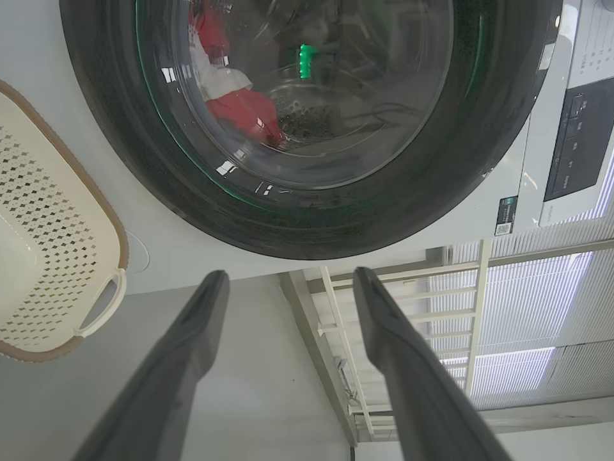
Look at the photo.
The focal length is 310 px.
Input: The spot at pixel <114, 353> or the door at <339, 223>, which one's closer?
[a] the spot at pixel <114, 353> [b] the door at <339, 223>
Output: b
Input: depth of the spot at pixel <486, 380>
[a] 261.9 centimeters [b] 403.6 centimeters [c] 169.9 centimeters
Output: a
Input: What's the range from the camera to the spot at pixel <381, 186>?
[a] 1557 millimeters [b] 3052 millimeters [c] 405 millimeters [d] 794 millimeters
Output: c
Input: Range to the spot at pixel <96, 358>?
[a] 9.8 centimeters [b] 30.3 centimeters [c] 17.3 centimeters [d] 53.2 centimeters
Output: d
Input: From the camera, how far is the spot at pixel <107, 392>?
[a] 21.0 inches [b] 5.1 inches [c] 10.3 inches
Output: a
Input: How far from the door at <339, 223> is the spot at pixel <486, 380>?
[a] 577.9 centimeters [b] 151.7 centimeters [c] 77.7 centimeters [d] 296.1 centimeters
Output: d
